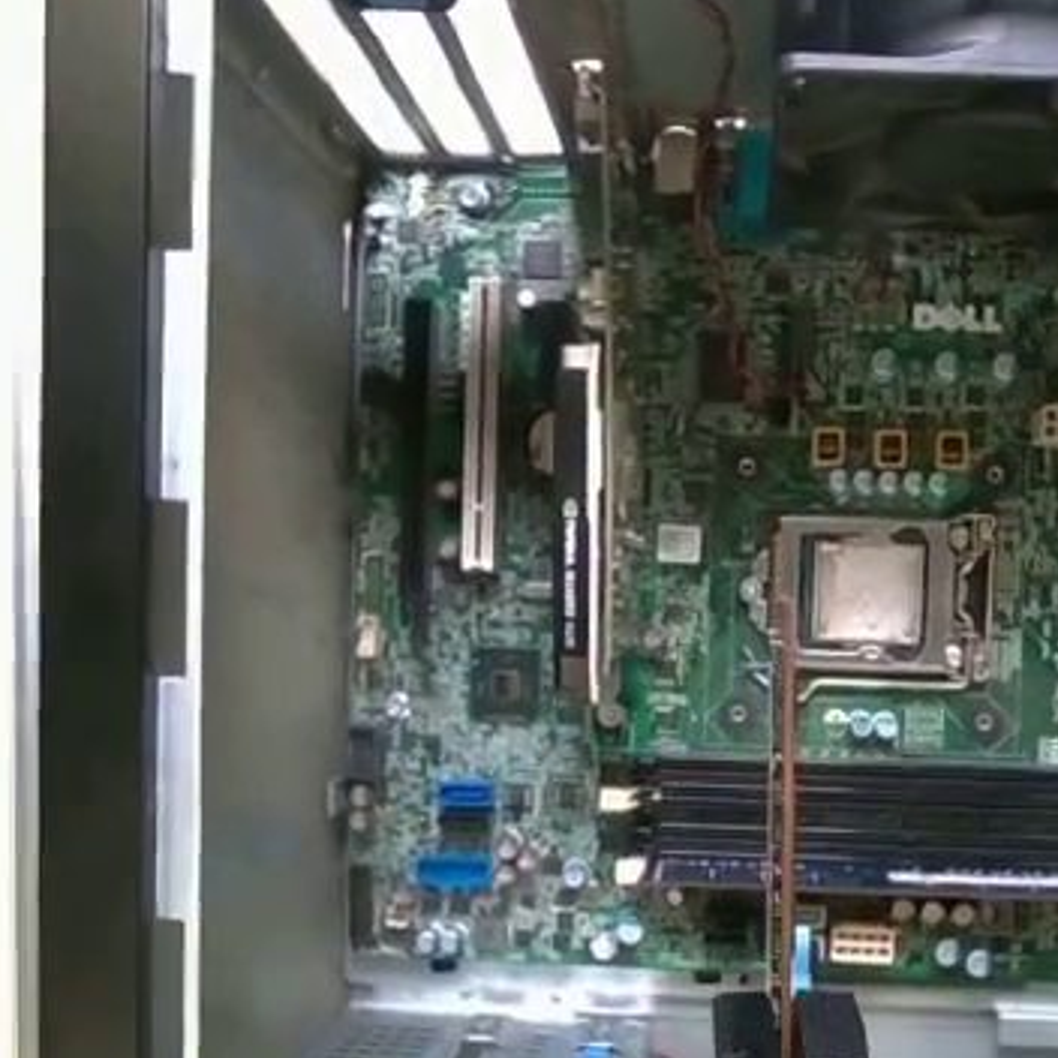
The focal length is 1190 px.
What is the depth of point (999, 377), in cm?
34.9
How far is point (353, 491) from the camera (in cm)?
36.5
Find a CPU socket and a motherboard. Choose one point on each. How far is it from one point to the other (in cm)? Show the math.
CPU socket: pixel (888, 593), depth ≈ 35.6 cm
Motherboard: pixel (722, 494), depth ≈ 36.1 cm
Offset across the image ≈ 5.8 cm
Depth offset = 36.1 - 35.6 = 0.5 cm
Distance = √(offset across the image² + depth offset²) = √(5.8² + 0.5²) = 5.8 cm
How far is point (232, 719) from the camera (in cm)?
28.9
